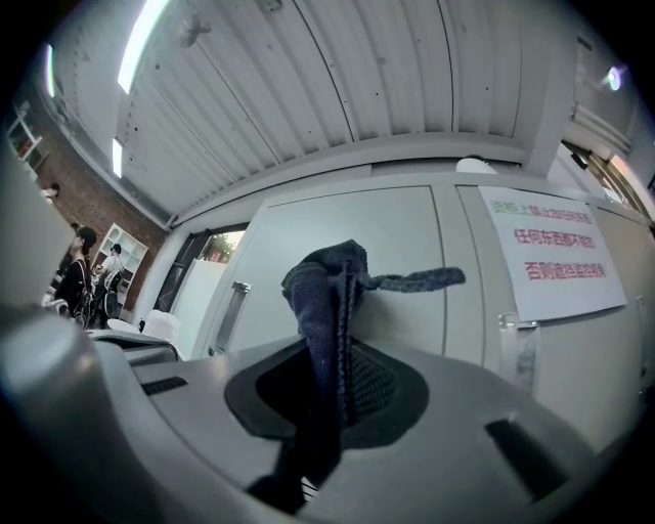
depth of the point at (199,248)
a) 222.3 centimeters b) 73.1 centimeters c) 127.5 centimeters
a

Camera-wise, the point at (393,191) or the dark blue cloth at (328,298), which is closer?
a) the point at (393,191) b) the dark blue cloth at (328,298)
b

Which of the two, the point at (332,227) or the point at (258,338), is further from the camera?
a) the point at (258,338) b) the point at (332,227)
b

